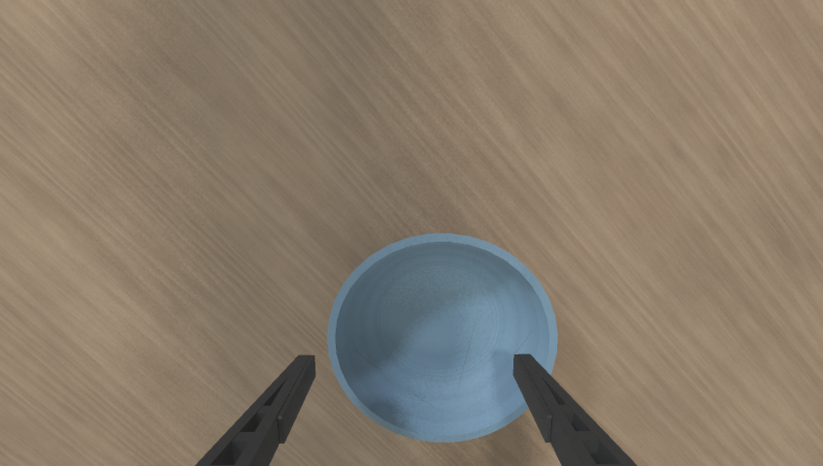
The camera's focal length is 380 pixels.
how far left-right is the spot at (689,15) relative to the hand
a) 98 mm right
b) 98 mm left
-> a
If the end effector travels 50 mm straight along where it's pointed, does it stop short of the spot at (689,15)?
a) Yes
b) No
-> b
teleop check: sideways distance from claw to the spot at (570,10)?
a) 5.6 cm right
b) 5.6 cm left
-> a
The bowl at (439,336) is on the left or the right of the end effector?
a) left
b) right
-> b
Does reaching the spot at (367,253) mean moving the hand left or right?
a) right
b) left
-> b
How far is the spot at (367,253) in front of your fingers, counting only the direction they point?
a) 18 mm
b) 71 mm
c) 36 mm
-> c
